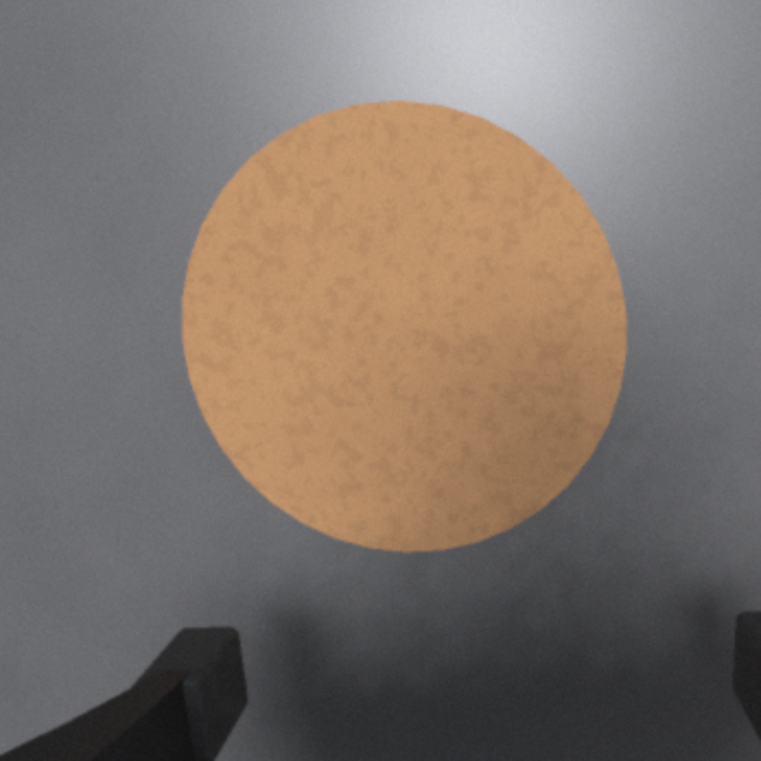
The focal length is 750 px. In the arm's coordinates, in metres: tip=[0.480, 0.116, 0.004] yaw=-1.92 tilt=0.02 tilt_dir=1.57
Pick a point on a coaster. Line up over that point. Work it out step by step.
Coaster: pixel (403, 326)
Where the gripper would land: (494, 568)
Error right in the picture: about -0.016 m
Error up in the picture: about 0.056 m
Picture right, in the arm's axes = (cos(yaw), sin(yaw)) = (cos(-1.92), sin(-1.92)) = (-0.342, -0.940)
Picture up, in the arm's axes = (-sin(yaw), cos(yaw)) = (0.940, -0.342)
Move = error right * picture right + error up * picture up = -0.016 * (-0.342, -0.940) + 0.056 * (0.940, -0.342) = (0.058, -0.004) m
Target = tip + move = (0.480, 0.116) + (0.058, -0.004) = (0.538, 0.112) m
Length of the move = sqrt(0.058^2 + (-0.004)^2) = 0.058 m
Lined up already (within 0.02 m)? 0.058 >= 0.02, so no
